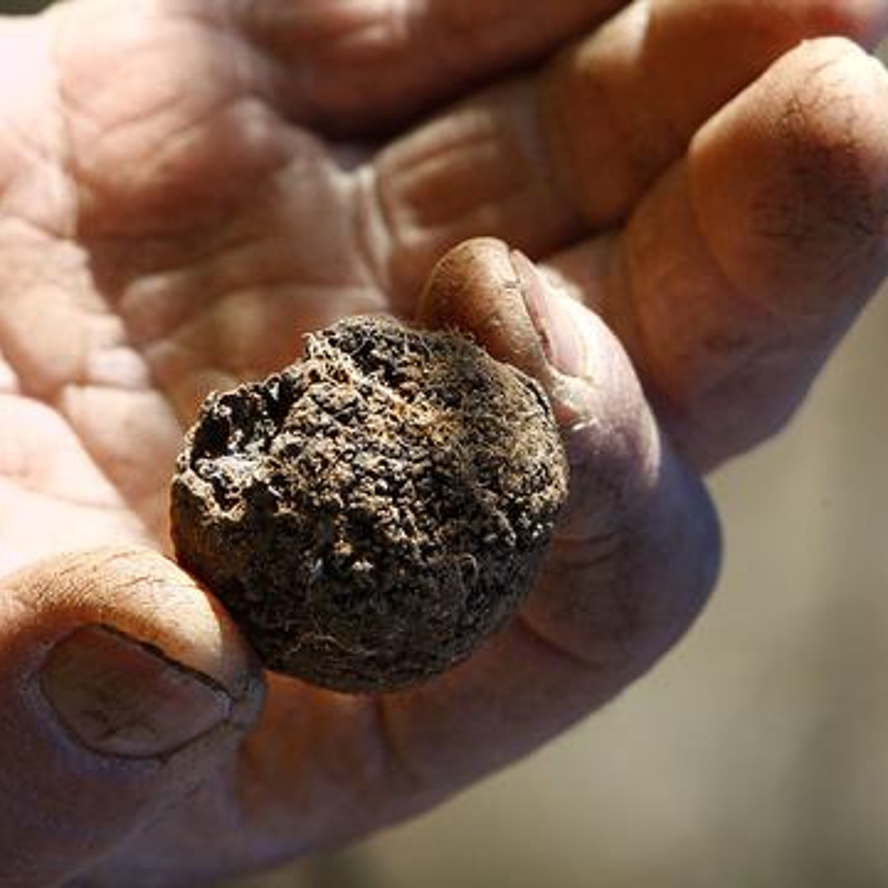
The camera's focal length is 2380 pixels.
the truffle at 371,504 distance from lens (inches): 7.9
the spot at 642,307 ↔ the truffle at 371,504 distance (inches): 2.5
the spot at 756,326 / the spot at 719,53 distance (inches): 1.2
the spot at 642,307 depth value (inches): 10.0
